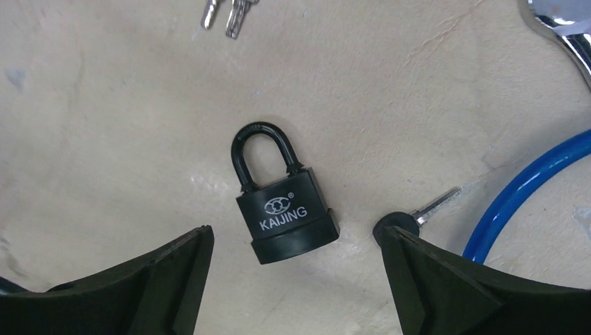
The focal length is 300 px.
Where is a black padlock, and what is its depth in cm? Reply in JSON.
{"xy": [288, 214], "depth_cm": 18.8}
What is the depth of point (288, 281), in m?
0.227
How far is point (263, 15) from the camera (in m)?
0.192
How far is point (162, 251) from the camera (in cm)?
10.0
